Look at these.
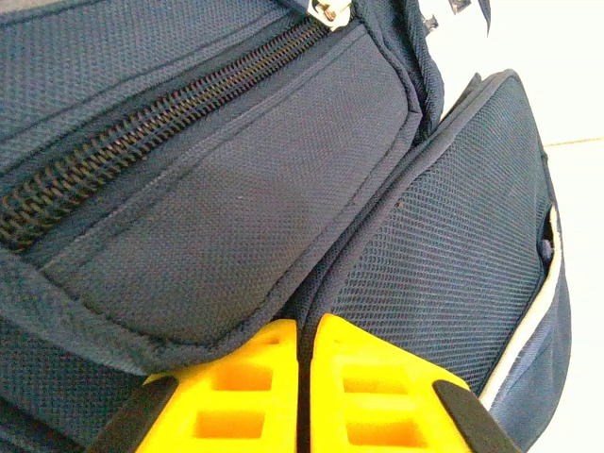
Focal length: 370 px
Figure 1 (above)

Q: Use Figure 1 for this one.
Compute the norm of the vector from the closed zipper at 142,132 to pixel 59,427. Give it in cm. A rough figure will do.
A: about 6 cm
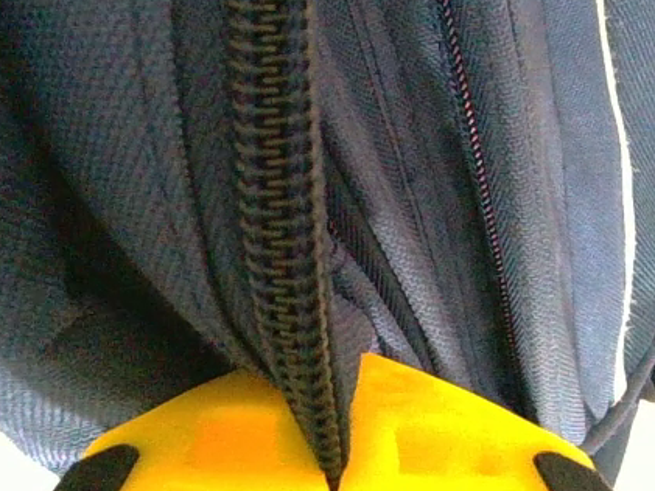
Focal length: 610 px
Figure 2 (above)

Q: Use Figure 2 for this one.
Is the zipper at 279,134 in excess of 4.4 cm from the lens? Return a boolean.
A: true
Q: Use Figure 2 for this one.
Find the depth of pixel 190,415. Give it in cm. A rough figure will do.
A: about 7 cm
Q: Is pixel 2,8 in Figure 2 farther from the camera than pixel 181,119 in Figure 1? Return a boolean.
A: false
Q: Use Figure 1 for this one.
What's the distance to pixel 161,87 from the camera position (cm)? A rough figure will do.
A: about 8 cm
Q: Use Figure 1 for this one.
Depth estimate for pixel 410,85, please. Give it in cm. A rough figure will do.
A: about 13 cm
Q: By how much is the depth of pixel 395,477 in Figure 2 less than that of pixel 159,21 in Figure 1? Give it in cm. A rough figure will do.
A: 2 cm
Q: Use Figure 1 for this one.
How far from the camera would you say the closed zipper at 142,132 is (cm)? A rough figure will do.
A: about 8 cm
